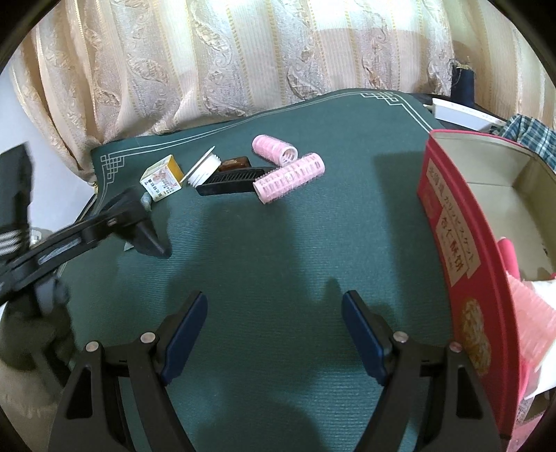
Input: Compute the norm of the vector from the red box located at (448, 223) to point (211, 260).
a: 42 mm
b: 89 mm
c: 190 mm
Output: c: 190 mm
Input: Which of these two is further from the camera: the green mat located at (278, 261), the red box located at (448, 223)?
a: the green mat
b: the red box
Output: a: the green mat
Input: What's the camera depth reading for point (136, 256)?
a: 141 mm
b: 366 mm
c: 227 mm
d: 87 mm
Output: c: 227 mm
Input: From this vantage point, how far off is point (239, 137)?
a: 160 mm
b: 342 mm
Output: b: 342 mm
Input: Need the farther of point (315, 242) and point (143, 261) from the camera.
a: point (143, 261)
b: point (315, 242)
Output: a: point (143, 261)
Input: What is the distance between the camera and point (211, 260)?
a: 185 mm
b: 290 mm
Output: a: 185 mm
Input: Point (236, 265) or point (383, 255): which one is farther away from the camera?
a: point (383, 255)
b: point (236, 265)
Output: b: point (236, 265)
